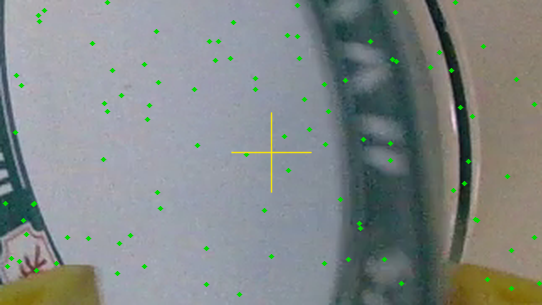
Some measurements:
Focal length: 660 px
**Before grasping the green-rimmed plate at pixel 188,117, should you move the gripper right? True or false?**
False.

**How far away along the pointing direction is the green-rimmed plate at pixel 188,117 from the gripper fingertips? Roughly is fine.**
Approx. 8 cm.

